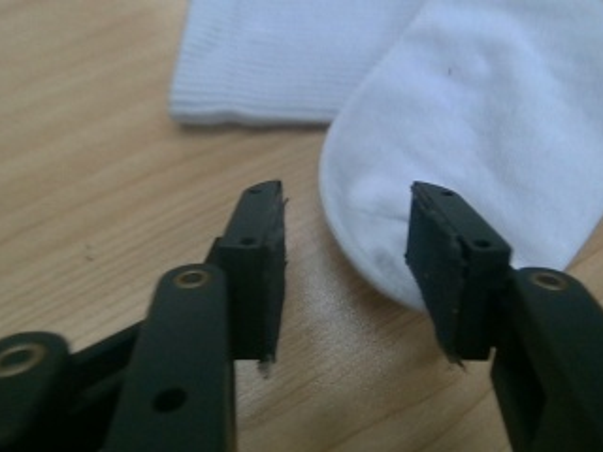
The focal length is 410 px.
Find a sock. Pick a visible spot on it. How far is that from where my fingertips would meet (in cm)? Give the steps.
Where the fingertips would meet: at (357, 233), depth ≈ 11.2 cm
Sock: at (513, 102), depth ≈ 12.7 cm
Ahead = object depth - fingertip depth = 12.7 - 11.2 = 1.5 cm
Right of the fingertips ≈ 5.0 cm
Down from the fingertips ≈ -4.1 cm
Distance = sqrt(ahead^2 + right^2 + down^2) = sqrt(1.5^2 + 5.0^2 + (-4.1)^2) = 6.6 cm
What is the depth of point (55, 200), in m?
0.14
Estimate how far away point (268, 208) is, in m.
0.09
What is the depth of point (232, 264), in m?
0.08
